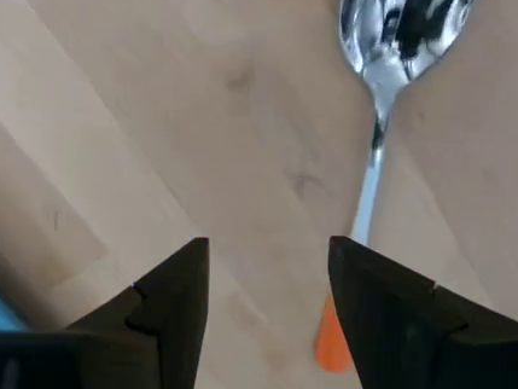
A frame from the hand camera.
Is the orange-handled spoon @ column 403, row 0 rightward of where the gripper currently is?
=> yes
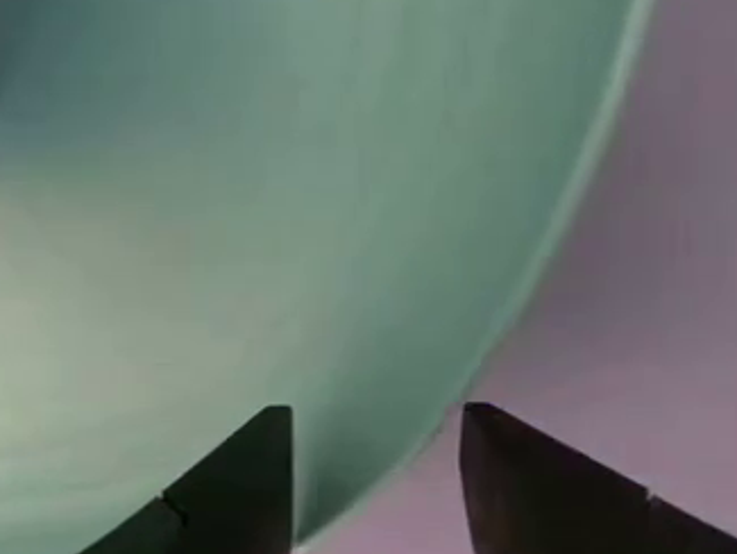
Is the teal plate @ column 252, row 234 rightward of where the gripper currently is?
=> no
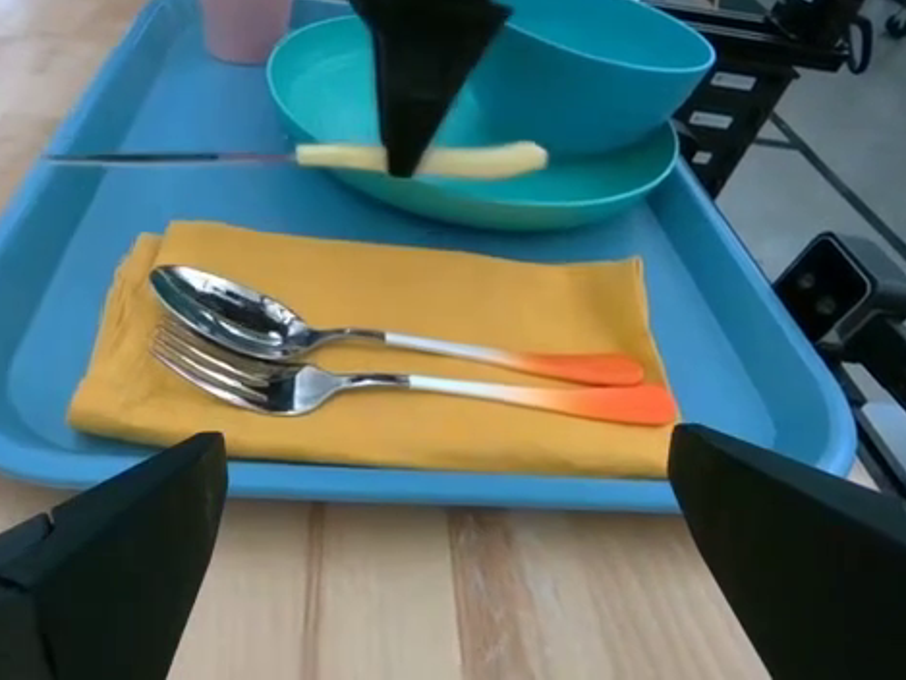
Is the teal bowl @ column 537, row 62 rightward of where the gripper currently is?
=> yes
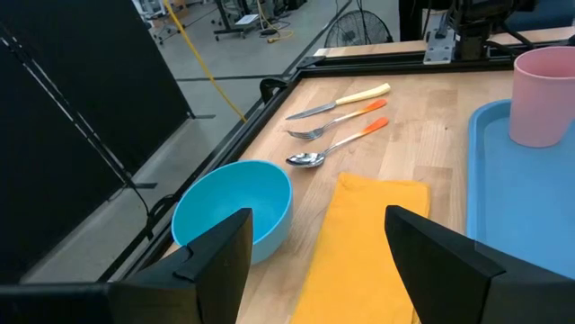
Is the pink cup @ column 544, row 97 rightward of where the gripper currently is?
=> yes
